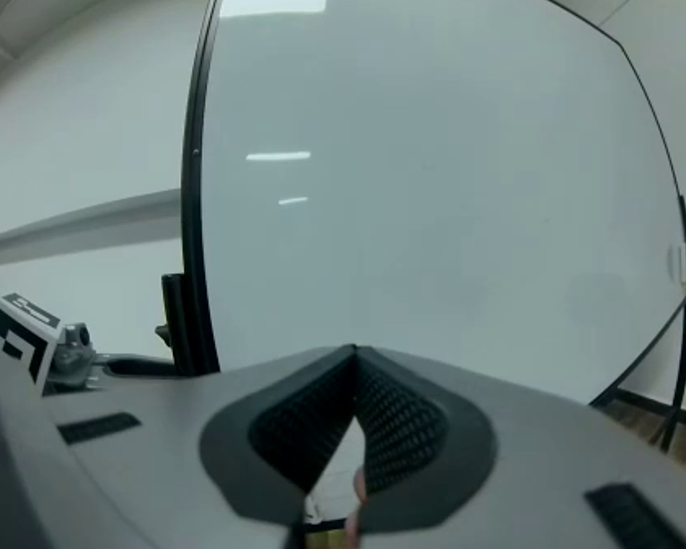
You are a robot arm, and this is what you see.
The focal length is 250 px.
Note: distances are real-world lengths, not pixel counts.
The spot at pixel (152, 241) and the spot at pixel (199, 23) sit about 100.0 cm from each other.
Relative to the camera, the spot at pixel (155, 75) sits at a depth of 67.3 cm.
From where the picture was taken, the spot at pixel (168, 152) is about 70.9 cm away.
Measured from the camera, the spot at pixel (152, 241) is 84.2 cm away.
